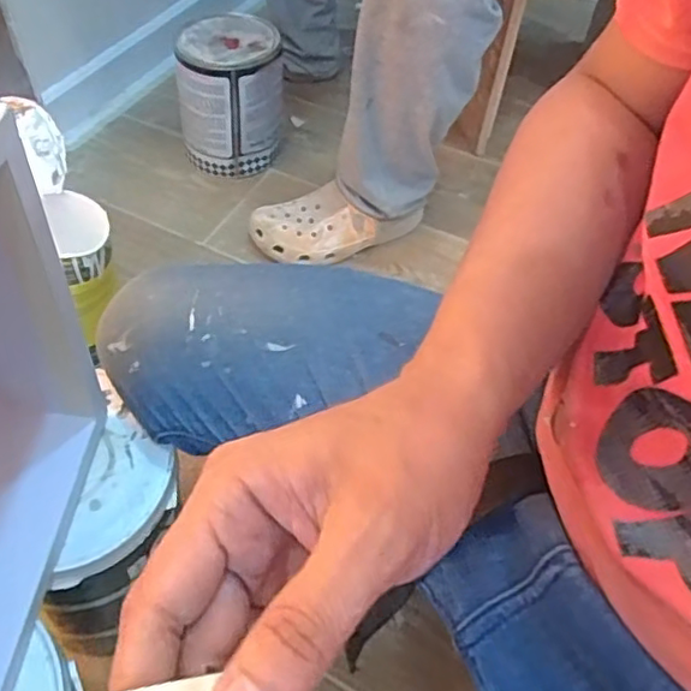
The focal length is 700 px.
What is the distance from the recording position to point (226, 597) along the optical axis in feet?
0.75

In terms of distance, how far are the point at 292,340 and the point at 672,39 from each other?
11.60 inches

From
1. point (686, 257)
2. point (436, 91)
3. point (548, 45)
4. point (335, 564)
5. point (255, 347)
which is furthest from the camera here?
point (548, 45)

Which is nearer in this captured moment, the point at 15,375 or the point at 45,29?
the point at 15,375

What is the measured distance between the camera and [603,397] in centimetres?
33.8

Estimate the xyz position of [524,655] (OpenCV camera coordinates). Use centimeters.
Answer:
(8.5, 14.8, 37.6)

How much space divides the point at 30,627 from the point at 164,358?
0.20 meters

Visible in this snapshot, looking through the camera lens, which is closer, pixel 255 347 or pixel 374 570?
pixel 374 570

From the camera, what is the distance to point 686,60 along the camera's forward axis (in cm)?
31.1

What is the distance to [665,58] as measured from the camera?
1.040 feet

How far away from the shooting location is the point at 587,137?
34.2 centimetres

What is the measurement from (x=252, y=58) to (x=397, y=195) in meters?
0.29

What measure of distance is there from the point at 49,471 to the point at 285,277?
0.24 metres

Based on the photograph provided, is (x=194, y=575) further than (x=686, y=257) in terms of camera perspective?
No

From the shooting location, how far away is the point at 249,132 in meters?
1.04

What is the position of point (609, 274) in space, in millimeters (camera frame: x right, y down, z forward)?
(127, -36, 349)

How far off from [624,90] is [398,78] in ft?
1.63

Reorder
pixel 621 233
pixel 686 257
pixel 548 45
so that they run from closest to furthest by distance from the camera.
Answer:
pixel 686 257, pixel 621 233, pixel 548 45

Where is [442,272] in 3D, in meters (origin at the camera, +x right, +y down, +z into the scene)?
(0.137, -0.110, 1.012)

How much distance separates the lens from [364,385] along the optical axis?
1.558 feet

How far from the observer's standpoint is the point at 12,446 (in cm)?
52.8

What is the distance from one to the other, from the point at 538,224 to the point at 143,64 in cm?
113.6

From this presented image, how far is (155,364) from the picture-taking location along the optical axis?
0.53 meters
